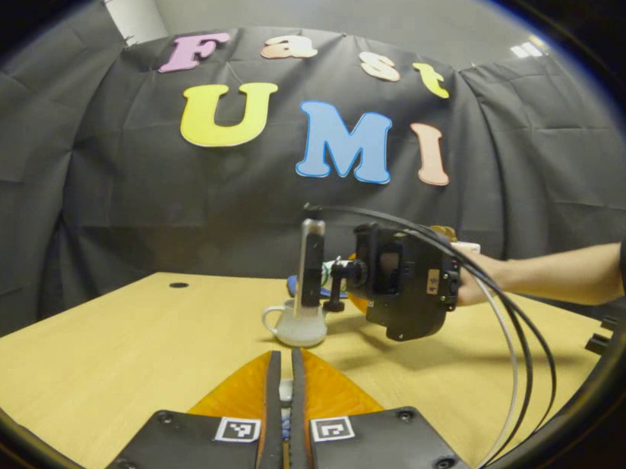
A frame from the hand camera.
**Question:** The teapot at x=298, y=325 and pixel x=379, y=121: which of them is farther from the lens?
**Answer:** Pixel x=379, y=121

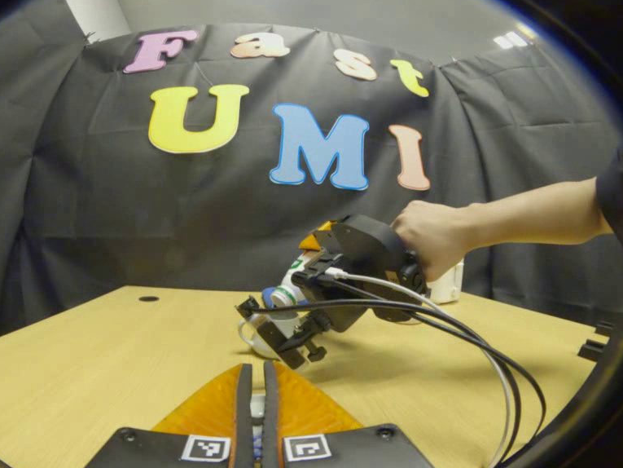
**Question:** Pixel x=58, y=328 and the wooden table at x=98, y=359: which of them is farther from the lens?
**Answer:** Pixel x=58, y=328

